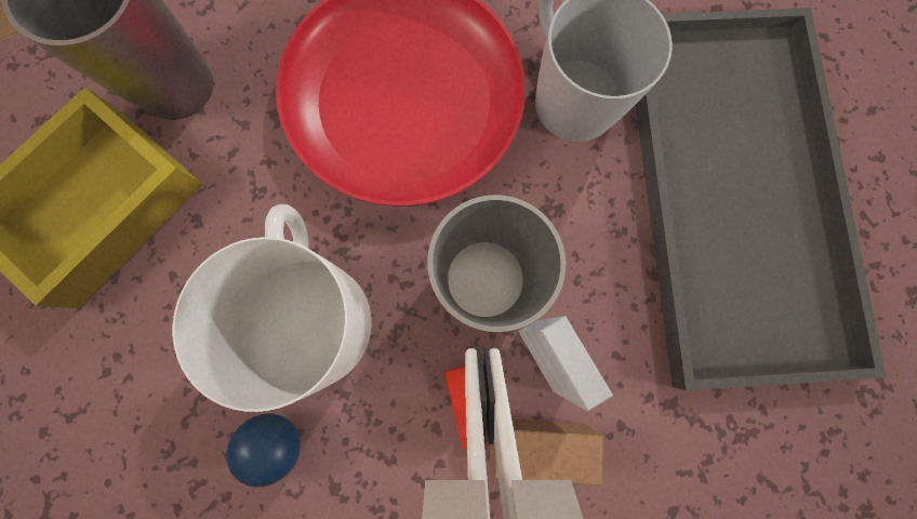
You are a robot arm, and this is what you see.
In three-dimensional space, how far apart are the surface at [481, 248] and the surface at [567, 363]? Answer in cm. 11.6
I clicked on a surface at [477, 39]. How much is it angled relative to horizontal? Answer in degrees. 29
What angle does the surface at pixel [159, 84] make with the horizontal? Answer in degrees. 86
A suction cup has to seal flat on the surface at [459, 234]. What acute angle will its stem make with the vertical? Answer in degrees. 84
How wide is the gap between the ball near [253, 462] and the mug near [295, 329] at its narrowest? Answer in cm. 1.4
